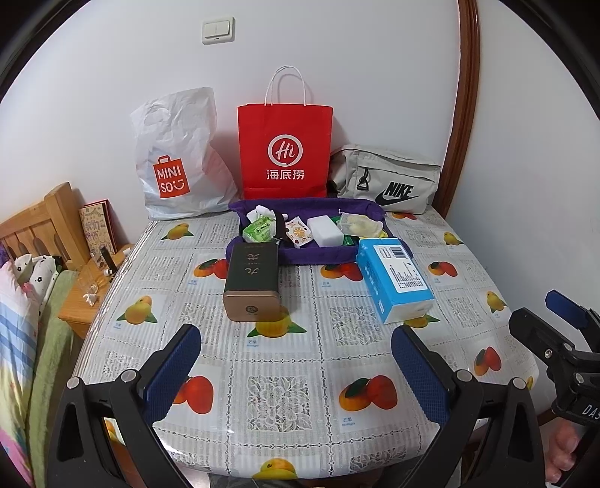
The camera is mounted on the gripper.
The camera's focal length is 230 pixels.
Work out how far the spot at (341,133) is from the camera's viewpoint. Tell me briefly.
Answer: The camera is 616 mm from the spot at (341,133).
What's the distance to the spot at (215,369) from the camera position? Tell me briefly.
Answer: 279 mm, roughly.
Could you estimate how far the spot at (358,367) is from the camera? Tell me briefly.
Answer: That's 294 mm.
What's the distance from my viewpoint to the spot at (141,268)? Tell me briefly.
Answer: It's roughly 414 mm from the lens.
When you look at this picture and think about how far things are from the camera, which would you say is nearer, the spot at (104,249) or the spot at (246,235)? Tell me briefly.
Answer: The spot at (246,235).
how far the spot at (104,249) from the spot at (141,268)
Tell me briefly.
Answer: Just about 345 mm.
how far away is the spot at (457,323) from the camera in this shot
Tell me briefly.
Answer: The camera is 345 mm from the spot at (457,323).
